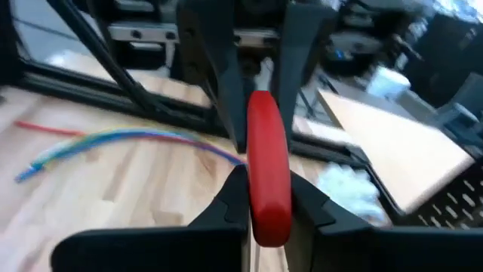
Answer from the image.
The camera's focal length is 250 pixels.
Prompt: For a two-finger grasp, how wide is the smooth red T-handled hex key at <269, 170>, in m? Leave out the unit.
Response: 0.014

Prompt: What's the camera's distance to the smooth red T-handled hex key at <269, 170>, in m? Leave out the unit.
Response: 0.081

